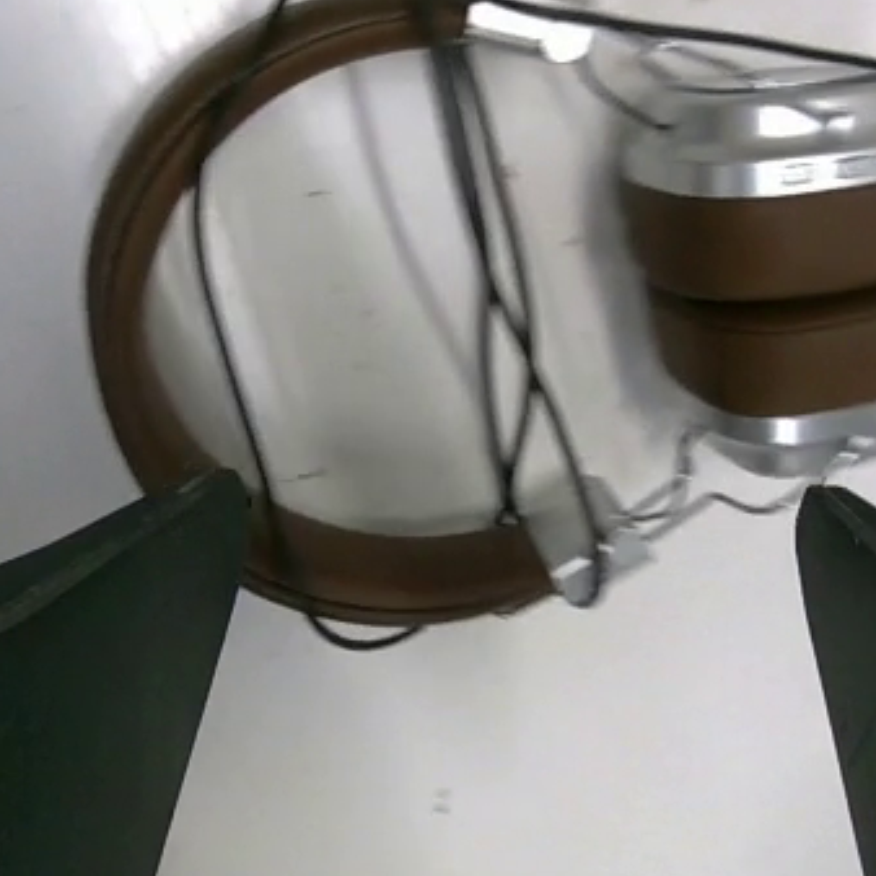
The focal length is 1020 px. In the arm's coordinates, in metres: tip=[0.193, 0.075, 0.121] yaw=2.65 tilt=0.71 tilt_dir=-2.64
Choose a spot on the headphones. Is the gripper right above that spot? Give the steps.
Headphones: pixel (778, 190)
Spot straight below the gripper: (330, 320)
Gap right in the image ≈ 0.082 m
Gap up in the image ≈ 0.035 m
Image right, in the arm's axes = (cos(yaw), sin(yaw)) = (cos(2.65), sin(2.65)) = (-0.882, 0.472)
Image up, in the arm's axes = (-sin(yaw), cos(yaw)) = (-0.472, -0.882)
Move = gap right · image right + gap up · image up = 0.082 · (-0.882, 0.472) + 0.035 · (-0.472, -0.882) = (-0.089, 0.008) m
Target = tip + move = (0.193, 0.075) + (-0.089, 0.008) = (0.104, 0.083) m
Length of the move = √((-0.089)² + 0.008²) = 0.089 m
Lined up (within 0.02 m)? 0.089 ≥ 0.02, so no
